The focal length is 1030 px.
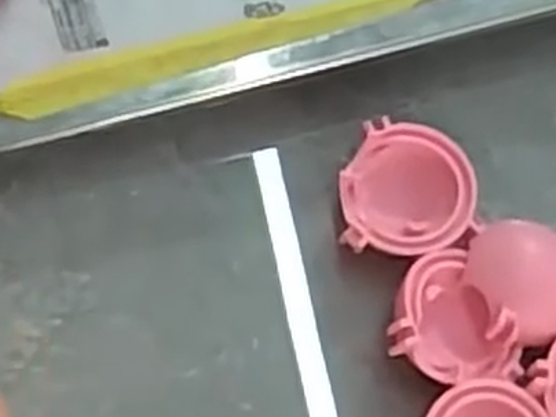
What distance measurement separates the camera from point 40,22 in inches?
9.67

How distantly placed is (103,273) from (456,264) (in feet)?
0.26

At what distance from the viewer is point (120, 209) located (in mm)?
235

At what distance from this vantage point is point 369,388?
0.23 meters

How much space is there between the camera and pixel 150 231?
0.23 metres

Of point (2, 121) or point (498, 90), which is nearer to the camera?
point (2, 121)

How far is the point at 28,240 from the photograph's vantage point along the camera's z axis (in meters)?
0.23

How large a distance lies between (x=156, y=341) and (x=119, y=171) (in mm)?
42

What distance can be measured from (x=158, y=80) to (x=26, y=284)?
54 millimetres

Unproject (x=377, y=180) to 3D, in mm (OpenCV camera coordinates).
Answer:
(22, -6, 232)

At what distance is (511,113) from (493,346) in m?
0.06

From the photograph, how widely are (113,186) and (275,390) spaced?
6.0 centimetres

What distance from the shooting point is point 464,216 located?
0.22 metres

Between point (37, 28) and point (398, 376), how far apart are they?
0.383ft

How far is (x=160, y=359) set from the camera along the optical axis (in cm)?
22.4

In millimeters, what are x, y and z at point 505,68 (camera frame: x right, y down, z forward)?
(55, -34, 249)

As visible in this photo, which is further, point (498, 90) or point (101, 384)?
point (498, 90)

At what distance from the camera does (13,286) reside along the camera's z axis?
22.8 centimetres

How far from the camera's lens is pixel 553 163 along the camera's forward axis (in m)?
0.24

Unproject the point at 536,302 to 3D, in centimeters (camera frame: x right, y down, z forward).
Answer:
(5.5, 2.0, 21.9)

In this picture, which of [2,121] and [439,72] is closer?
[2,121]
